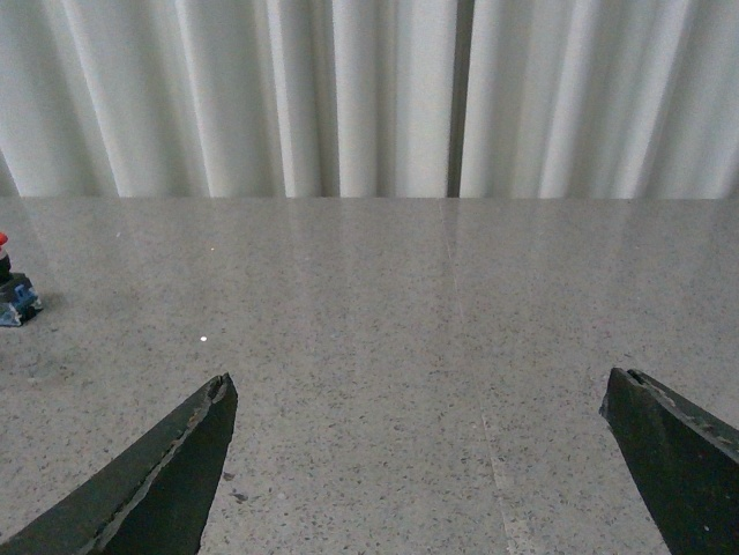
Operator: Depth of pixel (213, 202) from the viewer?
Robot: 25.7 inches
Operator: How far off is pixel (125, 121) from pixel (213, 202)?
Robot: 6.7 inches
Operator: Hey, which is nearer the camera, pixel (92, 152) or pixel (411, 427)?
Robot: pixel (411, 427)
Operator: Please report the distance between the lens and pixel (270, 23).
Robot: 22.6 inches
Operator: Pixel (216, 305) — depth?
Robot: 16.6 inches
